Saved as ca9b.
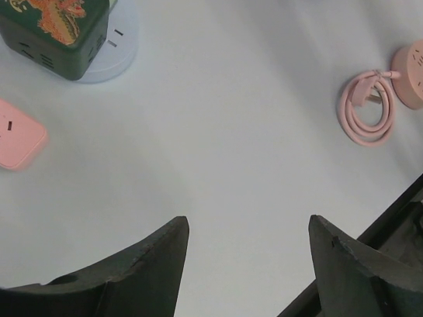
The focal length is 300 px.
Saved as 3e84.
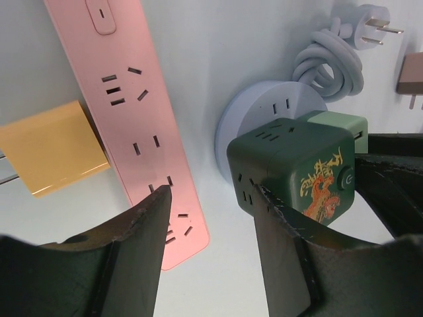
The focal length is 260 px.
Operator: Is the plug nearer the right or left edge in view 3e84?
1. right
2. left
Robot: 1. right
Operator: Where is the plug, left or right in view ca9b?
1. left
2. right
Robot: 1. left
